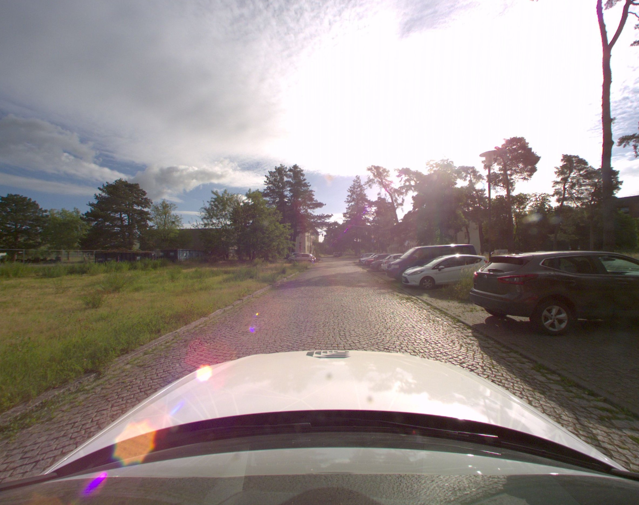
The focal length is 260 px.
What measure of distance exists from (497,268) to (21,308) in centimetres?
1250

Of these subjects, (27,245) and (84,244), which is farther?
(27,245)

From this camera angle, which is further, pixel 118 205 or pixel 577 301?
pixel 118 205

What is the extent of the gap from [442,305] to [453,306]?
1.00 ft

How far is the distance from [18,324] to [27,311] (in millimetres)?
2042

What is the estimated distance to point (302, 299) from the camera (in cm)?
866

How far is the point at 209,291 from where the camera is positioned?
33.1ft

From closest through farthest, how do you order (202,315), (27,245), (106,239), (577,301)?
(577,301), (202,315), (106,239), (27,245)

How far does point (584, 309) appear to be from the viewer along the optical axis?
4855mm

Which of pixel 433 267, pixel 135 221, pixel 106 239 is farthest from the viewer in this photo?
pixel 135 221

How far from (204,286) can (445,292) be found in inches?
378

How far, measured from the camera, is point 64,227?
6263cm

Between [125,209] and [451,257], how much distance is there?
68.7m

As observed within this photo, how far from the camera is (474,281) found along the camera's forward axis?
632cm

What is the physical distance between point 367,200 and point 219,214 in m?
51.7

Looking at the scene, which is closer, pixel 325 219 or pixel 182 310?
pixel 182 310

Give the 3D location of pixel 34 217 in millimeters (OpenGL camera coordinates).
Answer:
(-71924, 8650, -67236)

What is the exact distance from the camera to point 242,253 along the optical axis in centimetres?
3480

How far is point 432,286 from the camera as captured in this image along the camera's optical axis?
11.4 meters

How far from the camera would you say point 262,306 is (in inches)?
305

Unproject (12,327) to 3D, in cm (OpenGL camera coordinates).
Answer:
(-660, -159, -575)

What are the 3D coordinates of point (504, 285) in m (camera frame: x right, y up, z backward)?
(3.80, -0.67, -5.30)

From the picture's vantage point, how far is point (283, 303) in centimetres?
815
